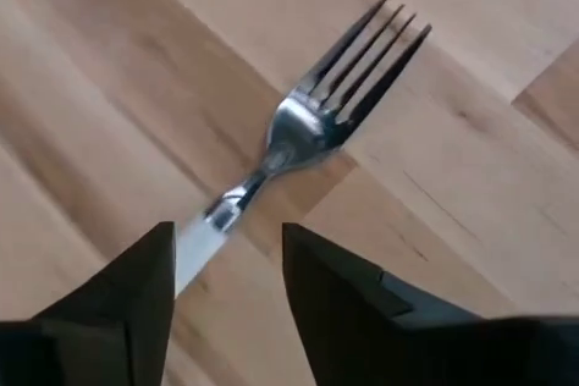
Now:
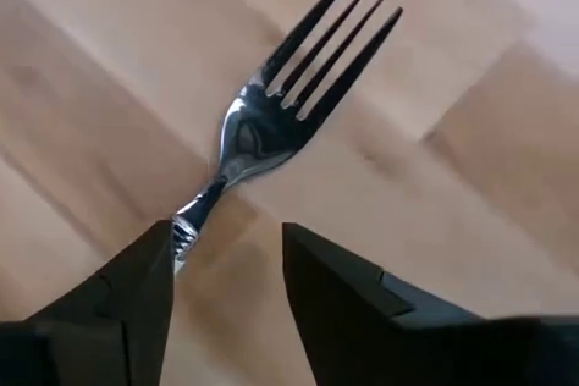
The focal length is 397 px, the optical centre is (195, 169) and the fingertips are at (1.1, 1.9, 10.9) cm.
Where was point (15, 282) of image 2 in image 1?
[124, 219]
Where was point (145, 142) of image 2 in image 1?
[247, 95]
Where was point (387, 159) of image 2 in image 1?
[481, 116]
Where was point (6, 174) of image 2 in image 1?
[122, 124]
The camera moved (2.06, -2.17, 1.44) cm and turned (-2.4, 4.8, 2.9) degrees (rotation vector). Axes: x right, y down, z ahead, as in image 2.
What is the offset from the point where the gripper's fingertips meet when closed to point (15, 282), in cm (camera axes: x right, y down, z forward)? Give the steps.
Same point in image 1: (124, 219)
Lens distortion: small
Corrected for the turn = (124, 219) rotated by (2.4, -4.8, -2.9) degrees = (92, 207)
Shift in x = 92 - 15 = 77 px
Pixels from centre = 92 - 195 = -103 px
Depth = (focal length * move right - pixels from centre * move ahead) / shift = (397 * 2.06 - (-103) * 1.44) / 77 = (817.82 - (-148.32)) / 77 = 966.14 / 77 = 12.5 cm
Right of the camera = (x - centre x) * depth / focal length = (15 - 195) * 12.5 / 397 = -5.7 cm
Down from the camera = (y - centre y) * depth / focal length = (282 - 169) * 12.5 / 397 = 3.6 cm
From the fingertips = (right, down, depth) - fingertips = (-5.7, 3.6, 12.5) - (1.1, 1.9, 10.9) = (-6.8, 1.7, 1.6) cm
Would the fingertips close on that exact spot? no
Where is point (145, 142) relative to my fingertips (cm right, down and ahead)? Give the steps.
Same point in image 1: (247, 95)
Lens distortion: small
Corrected for the turn = (247, 95) rotated by (2.4, -4.8, -2.9) degrees = (210, 77)
Shift in x = 210 - 145 = 65 px
Pixels from centre = 210 - 195 = 15 px
Depth = (focal length * move right - pixels from centre * move ahead) / shift = (397 * 2.06 - 15 * 1.44) / 65 = (817.82 - 21.6) / 65 = 796.22 / 65 = 12.2 cm
Right of the camera = (x - centre x) * depth / focal length = (145 - 195) * 12.2 / 397 = -1.5 cm
Down from the camera = (y - centre y) * depth / focal length = (142 - 169) * 12.2 / 397 = -0.8 cm
From the fingertips = (right, down, depth) - fingertips = (-1.5, -0.8, 12.2) - (1.1, 1.9, 10.9) = (-2.6, -2.7, 1.3) cm
Would the fingertips close on that exact spot? no
